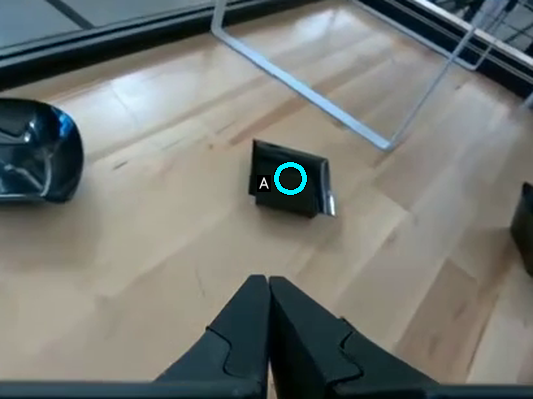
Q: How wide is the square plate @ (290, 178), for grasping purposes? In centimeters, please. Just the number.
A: 6.1
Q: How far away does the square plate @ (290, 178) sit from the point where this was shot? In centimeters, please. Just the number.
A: 31.9
